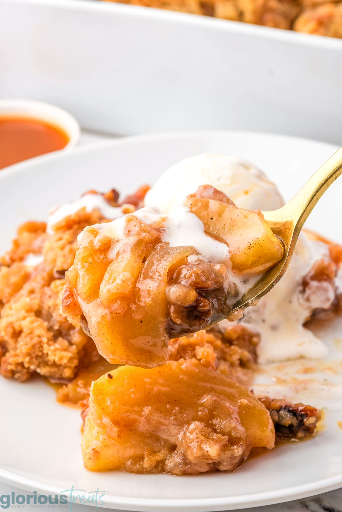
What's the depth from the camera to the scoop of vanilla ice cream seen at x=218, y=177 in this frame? approx. 0.341 meters
